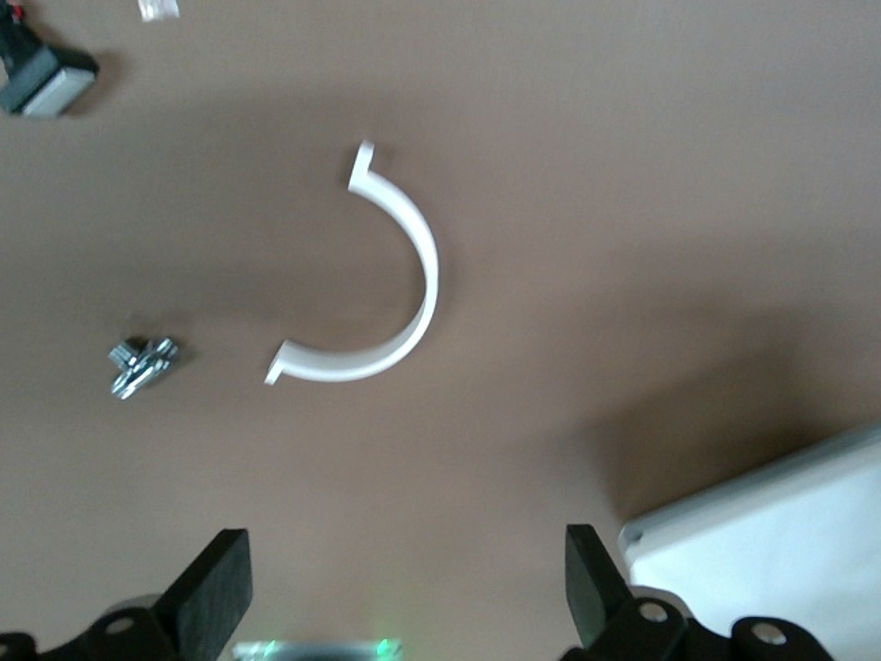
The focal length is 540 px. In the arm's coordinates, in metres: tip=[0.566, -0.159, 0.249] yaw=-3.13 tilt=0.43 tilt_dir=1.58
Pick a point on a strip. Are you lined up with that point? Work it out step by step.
Strip: pixel (430, 276)
Where the gripper would land: (427, 254)
Error right in the image ≈ 0.002 m
Error up in the image ≈ -0.016 m
Image right, in the arm's axes = (cos(yaw), sin(yaw)) = (cos(-3.13), sin(-3.13)) = (-1.000, -0.012)
Image up, in the arm's axes = (-sin(yaw), cos(yaw)) = (0.012, -1.000)
Move = error right × image right + error up × image up = 0.002 × (-1.000, -0.012) + (-0.016) × (0.012, -1.000) = (-0.002, 0.016) m
Goal = tip + move = (0.566, -0.159) + (-0.002, 0.016) = (0.564, -0.143) m
Distance to move = √((-0.002)² + 0.016²) = 0.016 m
Lined up (within 0.02 m)? 0.016 < 0.02, so yes
